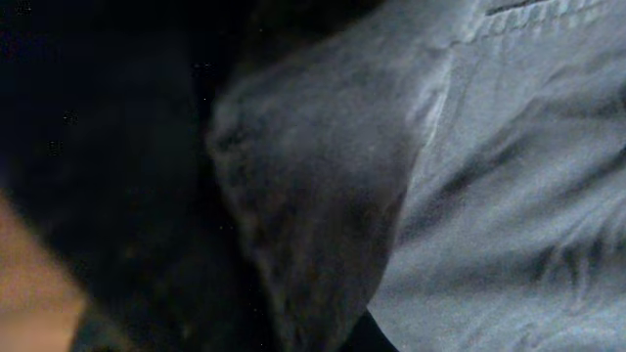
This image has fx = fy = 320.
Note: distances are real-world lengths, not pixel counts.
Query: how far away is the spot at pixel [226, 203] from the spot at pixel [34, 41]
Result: The 3D distance between the spot at pixel [34, 41] and the spot at pixel [226, 203] comes to 6.4 cm.
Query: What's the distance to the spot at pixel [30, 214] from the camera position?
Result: The camera is separated from the spot at pixel [30, 214] by 7.7 cm.
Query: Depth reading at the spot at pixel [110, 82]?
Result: From the lens, the spot at pixel [110, 82] is about 8.4 cm away.
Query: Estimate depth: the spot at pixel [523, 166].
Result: The depth of the spot at pixel [523, 166] is 17.8 cm.
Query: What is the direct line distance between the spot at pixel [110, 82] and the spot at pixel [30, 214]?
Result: The distance of the spot at pixel [110, 82] from the spot at pixel [30, 214] is about 3.8 cm.
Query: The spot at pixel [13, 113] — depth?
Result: From the viewpoint of this photo, the spot at pixel [13, 113] is 7.4 cm away.
